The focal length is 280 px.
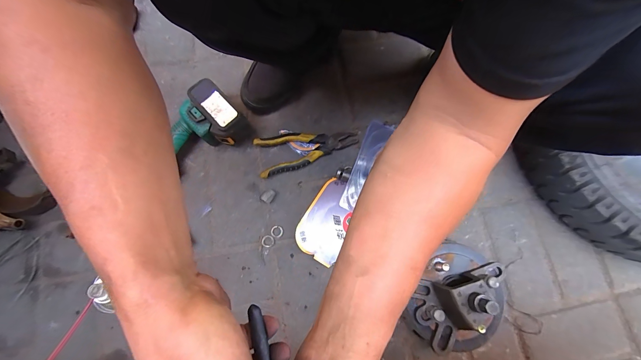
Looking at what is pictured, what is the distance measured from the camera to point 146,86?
8.38 inches

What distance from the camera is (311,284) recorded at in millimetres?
500

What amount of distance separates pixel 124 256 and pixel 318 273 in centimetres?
38.4

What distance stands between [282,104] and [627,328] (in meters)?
0.738

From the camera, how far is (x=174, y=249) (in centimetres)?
18.1

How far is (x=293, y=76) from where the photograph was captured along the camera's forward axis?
55.4 cm

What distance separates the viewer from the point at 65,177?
16.3 cm

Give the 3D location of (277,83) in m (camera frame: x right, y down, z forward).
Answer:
(-0.083, -0.186, 0.544)

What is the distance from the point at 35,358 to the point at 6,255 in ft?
0.589

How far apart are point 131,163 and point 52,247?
19.30 inches

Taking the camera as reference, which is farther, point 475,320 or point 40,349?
point 40,349

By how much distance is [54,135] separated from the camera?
0.541ft

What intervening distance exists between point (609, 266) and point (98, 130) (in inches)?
30.62

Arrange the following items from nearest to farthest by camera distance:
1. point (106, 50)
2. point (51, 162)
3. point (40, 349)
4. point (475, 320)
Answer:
point (51, 162), point (106, 50), point (475, 320), point (40, 349)

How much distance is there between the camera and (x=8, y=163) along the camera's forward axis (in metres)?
0.501

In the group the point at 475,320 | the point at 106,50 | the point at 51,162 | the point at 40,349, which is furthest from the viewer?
the point at 40,349

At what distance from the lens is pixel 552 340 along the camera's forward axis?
0.486 meters

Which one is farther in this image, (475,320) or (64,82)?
(475,320)

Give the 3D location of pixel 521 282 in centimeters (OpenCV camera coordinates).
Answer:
(36.3, 18.5, 51.2)

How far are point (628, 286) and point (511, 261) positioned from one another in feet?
0.716

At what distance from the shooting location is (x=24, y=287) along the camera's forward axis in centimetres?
48.0

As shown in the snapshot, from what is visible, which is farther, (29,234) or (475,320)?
(29,234)

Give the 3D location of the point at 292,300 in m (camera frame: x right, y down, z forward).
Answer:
(-0.048, 0.210, 0.493)
